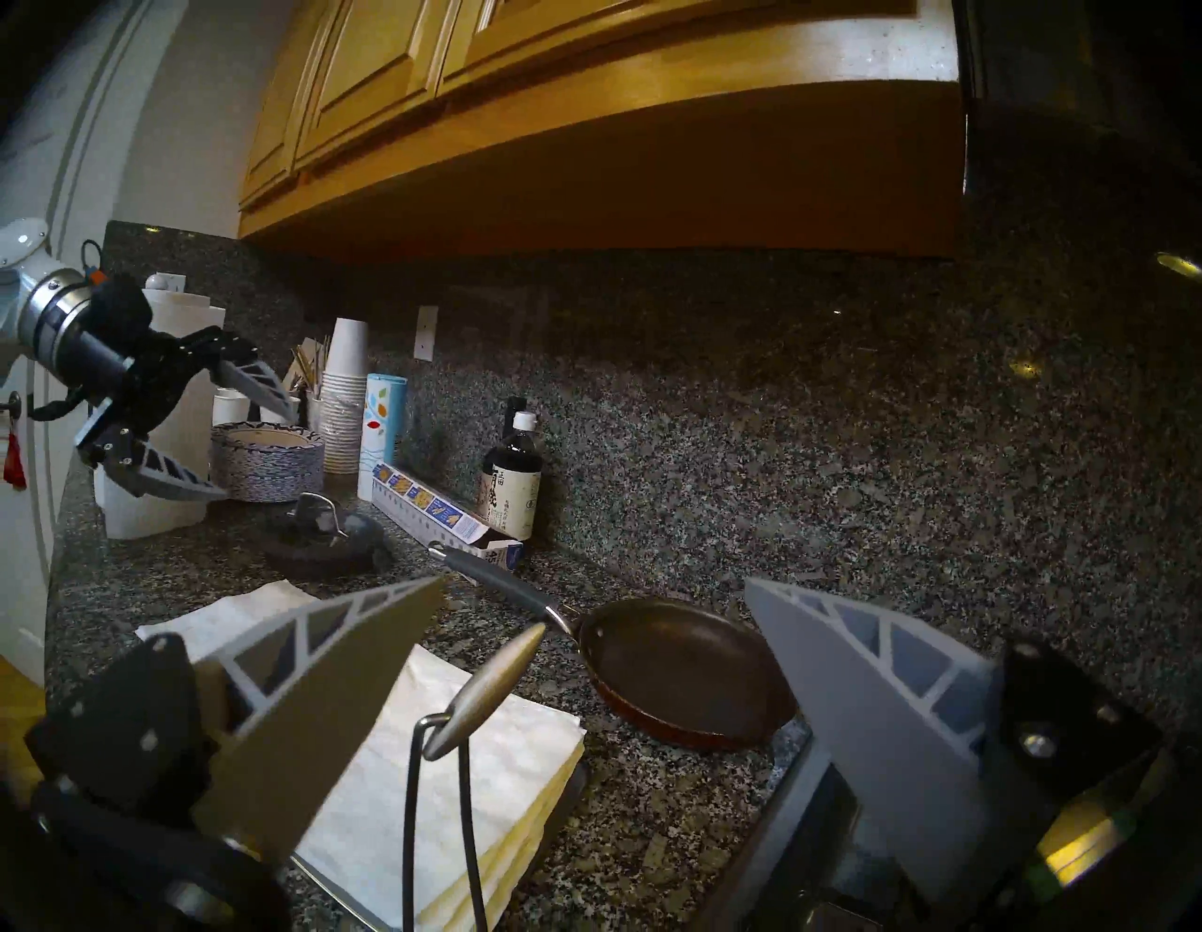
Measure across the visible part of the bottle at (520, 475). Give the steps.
Physical size ~ 6.5 cm
Edges: (493, 473), (540, 477)
Size in the image = sqrt((540 - 493)**2 + (477 - 473)**2) = 47 px
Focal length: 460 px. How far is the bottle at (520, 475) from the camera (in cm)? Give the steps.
Depth = focal length * physical size / size in the image = 460 * 6.5 / 47 = 63.6 cm
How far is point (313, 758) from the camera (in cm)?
6.4
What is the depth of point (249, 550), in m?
0.512
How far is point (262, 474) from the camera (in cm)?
62.6
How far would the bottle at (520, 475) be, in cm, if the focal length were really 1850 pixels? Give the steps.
Depth = focal length * physical size / size in the image = 1850 * 6.5 / 47 = 255.9 cm
